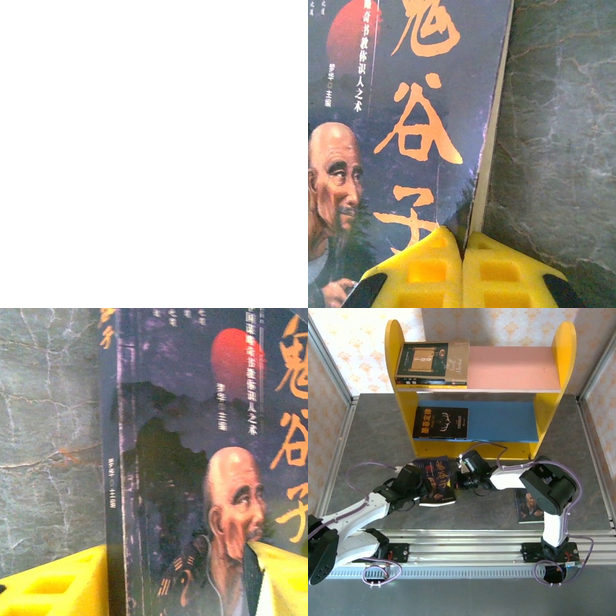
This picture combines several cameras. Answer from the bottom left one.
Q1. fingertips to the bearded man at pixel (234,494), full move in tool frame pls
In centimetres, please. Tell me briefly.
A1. 2.2 cm to the right, 0.8 cm up and 3.0 cm forward.

